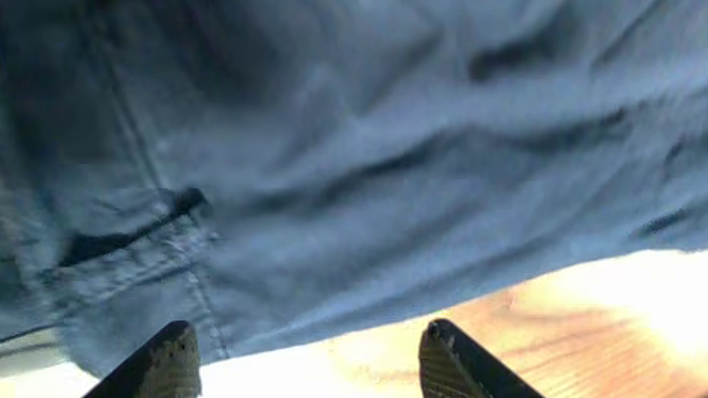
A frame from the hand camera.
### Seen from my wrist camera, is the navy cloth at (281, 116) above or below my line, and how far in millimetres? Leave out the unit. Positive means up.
+12

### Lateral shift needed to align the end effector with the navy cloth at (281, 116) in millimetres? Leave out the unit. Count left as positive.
+10

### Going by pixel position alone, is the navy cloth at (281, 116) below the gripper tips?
no

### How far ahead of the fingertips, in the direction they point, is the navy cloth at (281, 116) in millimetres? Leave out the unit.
97

